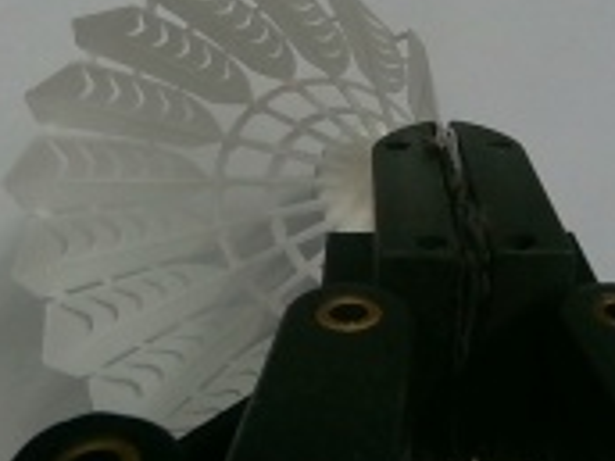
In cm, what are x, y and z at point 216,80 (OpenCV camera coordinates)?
(-1.9, -3.1, 16.0)

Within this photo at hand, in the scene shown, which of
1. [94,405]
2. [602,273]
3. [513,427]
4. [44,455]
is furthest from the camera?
[602,273]

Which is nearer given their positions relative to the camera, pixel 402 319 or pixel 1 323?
pixel 402 319

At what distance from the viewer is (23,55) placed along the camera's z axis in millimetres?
185

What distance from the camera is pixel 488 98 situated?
186 mm

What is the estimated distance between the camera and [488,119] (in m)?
0.183

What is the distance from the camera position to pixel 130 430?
0.210 ft

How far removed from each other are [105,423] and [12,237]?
106 mm

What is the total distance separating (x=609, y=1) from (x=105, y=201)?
0.146m

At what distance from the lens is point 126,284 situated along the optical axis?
0.464 feet

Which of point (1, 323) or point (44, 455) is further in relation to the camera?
point (1, 323)

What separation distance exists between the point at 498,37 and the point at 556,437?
0.461 ft

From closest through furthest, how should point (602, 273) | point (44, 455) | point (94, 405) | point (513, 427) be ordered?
1. point (44, 455)
2. point (513, 427)
3. point (94, 405)
4. point (602, 273)

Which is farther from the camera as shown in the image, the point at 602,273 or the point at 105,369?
the point at 602,273

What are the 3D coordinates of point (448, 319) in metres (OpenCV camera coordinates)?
(0.015, 0.009, 0.081)

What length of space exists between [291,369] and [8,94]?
13.6 centimetres

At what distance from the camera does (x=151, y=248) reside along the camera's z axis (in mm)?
145

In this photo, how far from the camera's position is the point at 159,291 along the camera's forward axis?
14.2 centimetres

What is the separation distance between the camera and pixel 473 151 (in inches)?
4.05

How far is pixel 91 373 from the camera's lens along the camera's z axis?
0.135 metres

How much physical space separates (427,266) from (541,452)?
0.076ft

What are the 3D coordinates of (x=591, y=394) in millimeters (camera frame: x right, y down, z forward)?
(25, 14, 67)
